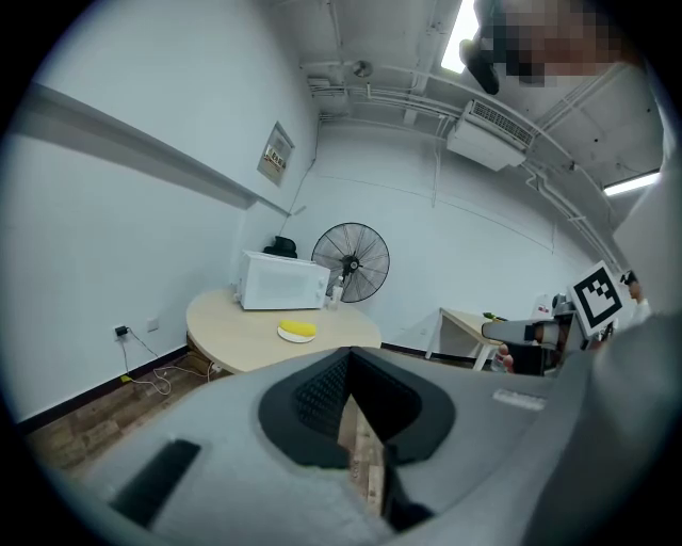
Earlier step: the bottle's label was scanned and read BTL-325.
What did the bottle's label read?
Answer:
It read BTL-325
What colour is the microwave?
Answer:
The microwave is white.
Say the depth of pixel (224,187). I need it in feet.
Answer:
In camera coordinates, pixel (224,187) has a depth of 3.5 ft.
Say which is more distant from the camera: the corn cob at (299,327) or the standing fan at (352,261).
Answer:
Of the corn cob at (299,327) and the standing fan at (352,261), the one farther from the camera is the standing fan.
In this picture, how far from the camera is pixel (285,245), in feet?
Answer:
In this image, the depth of pixel (285,245) is roughly 6.2 ft.
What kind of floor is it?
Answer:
Wood-look flooring
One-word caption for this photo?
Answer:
Workspace
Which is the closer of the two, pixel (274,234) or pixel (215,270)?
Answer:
Of the two, pixel (274,234) and pixel (215,270), the one nearest the camera is pixel (215,270).
